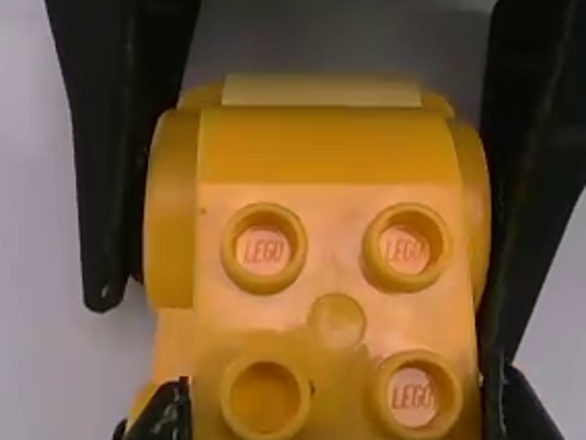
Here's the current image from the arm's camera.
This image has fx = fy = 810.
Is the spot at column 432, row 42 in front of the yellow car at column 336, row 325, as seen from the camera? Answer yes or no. no
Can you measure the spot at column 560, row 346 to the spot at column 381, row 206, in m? 0.073 metres
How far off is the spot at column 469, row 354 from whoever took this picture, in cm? 9.2 centimetres
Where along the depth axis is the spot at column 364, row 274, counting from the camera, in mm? 94 millimetres
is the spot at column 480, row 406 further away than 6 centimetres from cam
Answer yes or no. yes
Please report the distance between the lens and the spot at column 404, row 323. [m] 0.093 metres
